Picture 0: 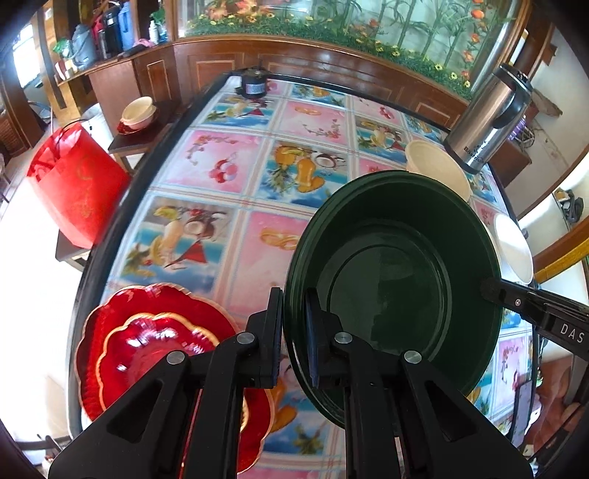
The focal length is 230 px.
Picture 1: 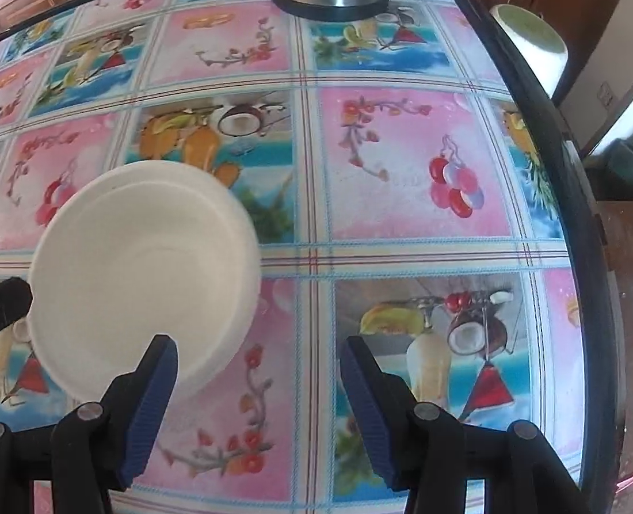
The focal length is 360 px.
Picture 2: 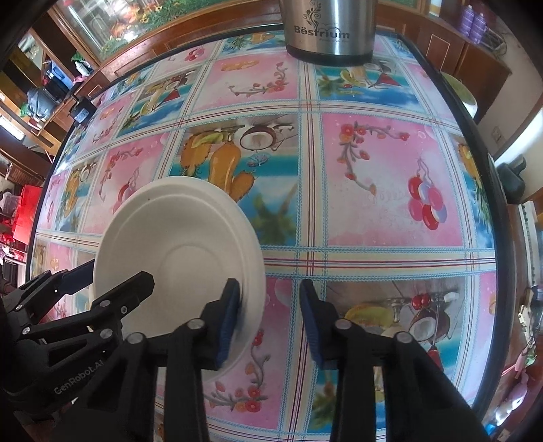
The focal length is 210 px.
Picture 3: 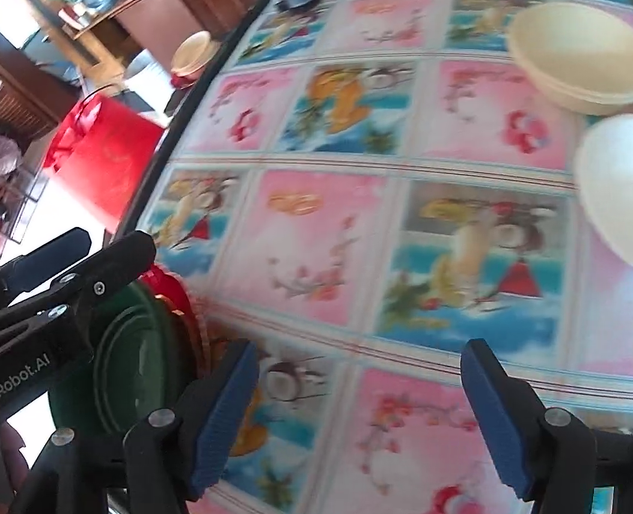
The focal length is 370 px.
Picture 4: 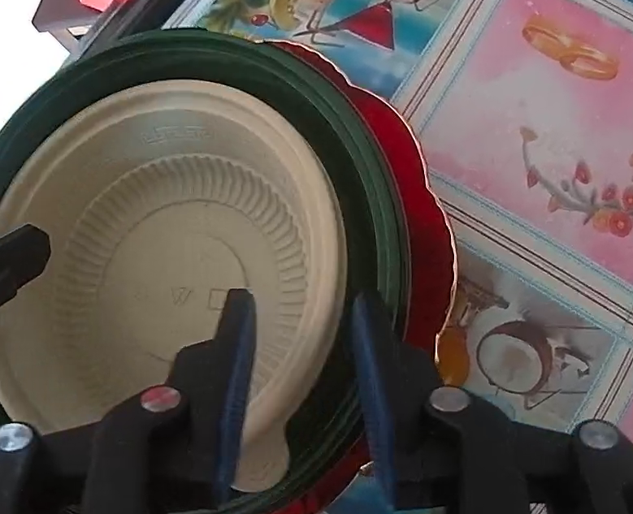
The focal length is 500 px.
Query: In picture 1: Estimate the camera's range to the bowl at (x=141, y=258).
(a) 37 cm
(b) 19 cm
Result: b
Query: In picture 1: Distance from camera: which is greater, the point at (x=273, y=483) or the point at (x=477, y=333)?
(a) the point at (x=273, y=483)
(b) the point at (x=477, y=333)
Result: b
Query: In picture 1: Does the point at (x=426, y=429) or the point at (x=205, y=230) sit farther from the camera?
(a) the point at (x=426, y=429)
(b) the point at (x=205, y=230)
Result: b
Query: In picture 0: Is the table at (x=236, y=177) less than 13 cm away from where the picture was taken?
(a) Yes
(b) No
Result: b
